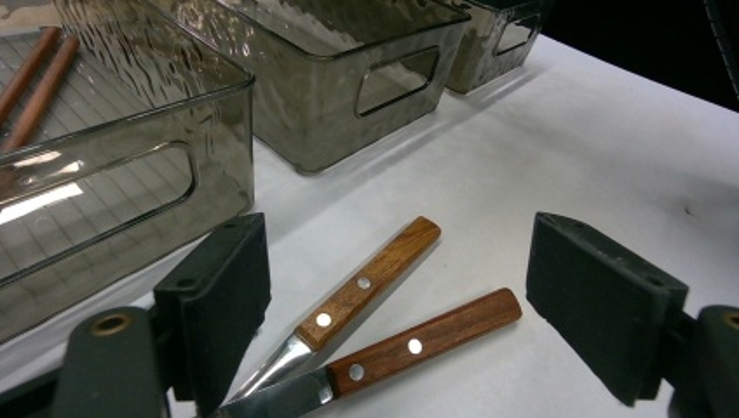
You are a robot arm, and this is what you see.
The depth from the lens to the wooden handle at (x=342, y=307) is 16 cm.
